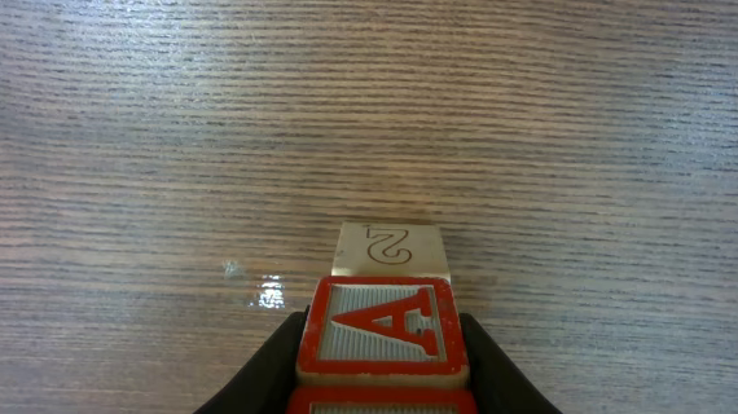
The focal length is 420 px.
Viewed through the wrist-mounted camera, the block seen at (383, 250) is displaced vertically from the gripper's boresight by 6 mm up.
